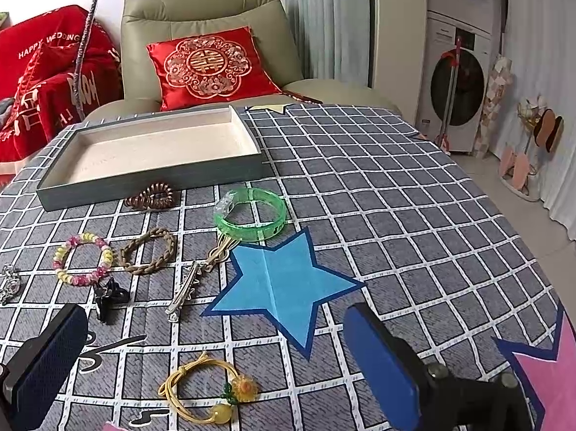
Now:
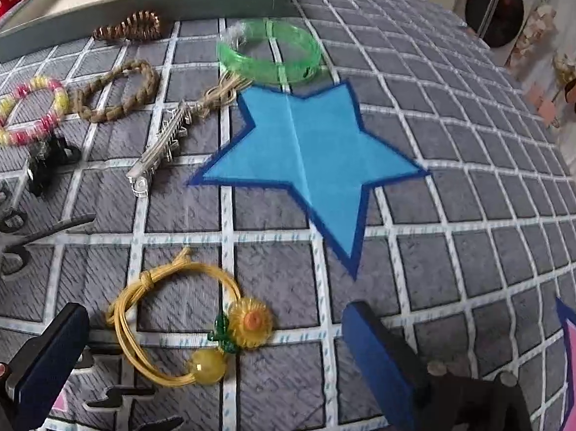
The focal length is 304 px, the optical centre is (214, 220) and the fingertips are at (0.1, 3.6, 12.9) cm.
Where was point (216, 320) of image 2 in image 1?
[224, 387]
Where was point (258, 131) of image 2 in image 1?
[244, 278]
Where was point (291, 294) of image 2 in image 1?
[269, 372]
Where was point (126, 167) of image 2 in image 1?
[162, 306]
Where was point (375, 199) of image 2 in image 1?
[322, 310]
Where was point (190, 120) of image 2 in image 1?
[201, 274]
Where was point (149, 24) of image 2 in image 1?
[164, 195]
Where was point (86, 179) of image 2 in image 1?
[136, 313]
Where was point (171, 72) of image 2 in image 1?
[184, 236]
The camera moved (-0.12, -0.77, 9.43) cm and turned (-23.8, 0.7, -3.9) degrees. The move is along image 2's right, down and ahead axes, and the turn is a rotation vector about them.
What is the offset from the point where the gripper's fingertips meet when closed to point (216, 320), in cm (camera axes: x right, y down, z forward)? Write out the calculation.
Same point in image 1: (224, 387)
Lens distortion: too large to triangulate
Depth ≈ 11.3 cm
Right of the camera ≈ 0.1 cm
Down from the camera ≈ 3.9 cm
Offset = (right, down, depth) - fingertips = (0.1, 3.9, 11.3) - (0.1, 3.6, 12.9) = (0.0, 0.3, -1.6) cm
Between the fingers? yes
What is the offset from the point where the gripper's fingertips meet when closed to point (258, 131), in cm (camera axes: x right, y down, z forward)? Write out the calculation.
Same point in image 1: (244, 278)
Lens distortion: too large to triangulate
Depth ≈ 15.8 cm
Right of the camera ≈ 2.4 cm
Down from the camera ≈ -4.8 cm
Offset = (right, down, depth) - fingertips = (2.4, -4.8, 15.8) - (0.1, 3.6, 12.9) = (2.3, -8.4, 2.9) cm
Between the fingers? no
